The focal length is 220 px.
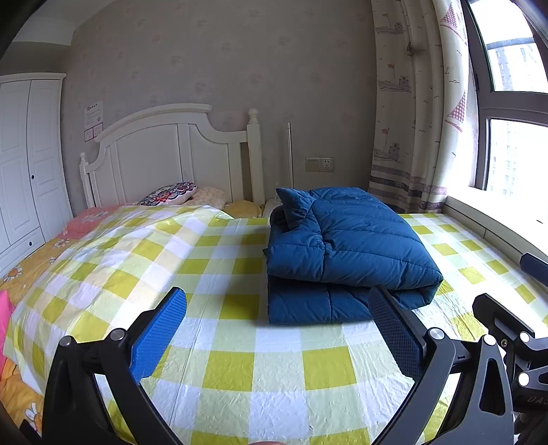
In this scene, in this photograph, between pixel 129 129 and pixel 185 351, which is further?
pixel 129 129

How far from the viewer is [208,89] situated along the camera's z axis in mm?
1108

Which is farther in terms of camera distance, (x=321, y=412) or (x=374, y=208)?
(x=374, y=208)

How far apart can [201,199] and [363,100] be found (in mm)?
1114

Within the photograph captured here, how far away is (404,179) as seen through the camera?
878mm

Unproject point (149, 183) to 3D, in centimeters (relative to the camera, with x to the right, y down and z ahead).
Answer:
(-85.9, -27.3, 130.0)

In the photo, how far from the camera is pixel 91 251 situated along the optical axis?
1.198ft

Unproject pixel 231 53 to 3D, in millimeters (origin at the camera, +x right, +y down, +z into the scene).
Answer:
(-262, -1040, 1015)

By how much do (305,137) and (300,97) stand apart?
24.9 cm

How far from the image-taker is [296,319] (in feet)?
0.84

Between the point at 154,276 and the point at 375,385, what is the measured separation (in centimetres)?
39.1

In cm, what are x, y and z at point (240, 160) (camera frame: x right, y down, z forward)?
(-20.2, -36.9, 124.0)

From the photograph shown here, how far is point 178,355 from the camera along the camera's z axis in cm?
22.0

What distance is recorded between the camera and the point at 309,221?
323 mm

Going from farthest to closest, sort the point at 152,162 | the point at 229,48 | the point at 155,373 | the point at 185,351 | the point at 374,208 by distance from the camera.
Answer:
the point at 152,162 → the point at 229,48 → the point at 374,208 → the point at 185,351 → the point at 155,373

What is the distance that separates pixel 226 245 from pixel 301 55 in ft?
3.96

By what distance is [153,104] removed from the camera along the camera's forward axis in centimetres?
113.7

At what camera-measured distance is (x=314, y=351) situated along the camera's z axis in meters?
0.23

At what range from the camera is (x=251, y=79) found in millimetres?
1080

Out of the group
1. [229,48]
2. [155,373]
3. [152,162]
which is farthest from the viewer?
[152,162]

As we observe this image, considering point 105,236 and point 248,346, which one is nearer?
point 248,346

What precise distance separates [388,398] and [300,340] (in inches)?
5.35

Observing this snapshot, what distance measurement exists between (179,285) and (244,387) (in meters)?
0.23
